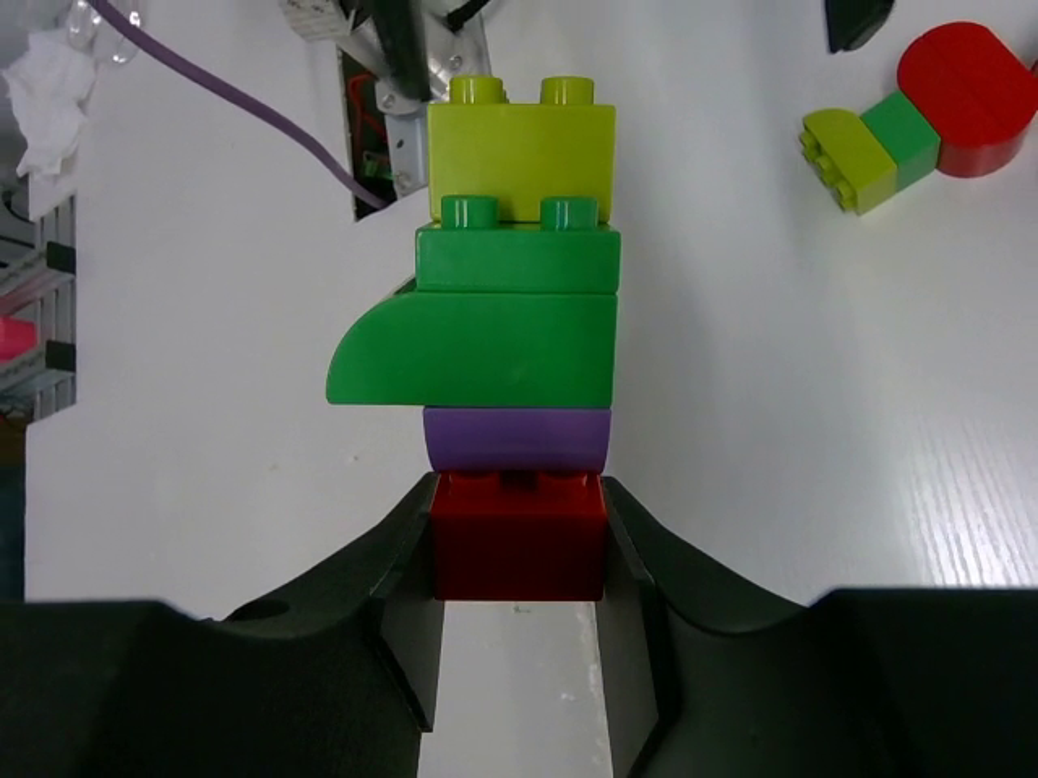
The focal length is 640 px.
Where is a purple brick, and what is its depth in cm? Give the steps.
Position in the image: (516, 433)
Edges: (425, 439), (607, 440)
Apparent span = sqrt((607 - 425)^2 + (440 - 439)^2) = 182 px
Physical span ≈ 3.1 cm
Distance from the camera = focal length * physical span / apparent span = 640 * 3.1 / 182 = 10.9 cm
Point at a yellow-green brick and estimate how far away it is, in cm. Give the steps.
Position in the image: (521, 149)
Edges: (428, 149), (612, 149)
Apparent span = 612 - 428 = 184 px
Physical span ≈ 3.1 cm
Distance from the camera = focal length * physical span / apparent span = 640 * 3.1 / 184 = 10.8 cm
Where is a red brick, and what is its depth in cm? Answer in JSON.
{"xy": [516, 535], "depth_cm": 11.4}
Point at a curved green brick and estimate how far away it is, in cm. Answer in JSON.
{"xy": [487, 315], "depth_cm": 10.0}
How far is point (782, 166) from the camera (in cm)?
33.5
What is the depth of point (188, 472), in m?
0.529
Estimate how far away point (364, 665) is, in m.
0.064
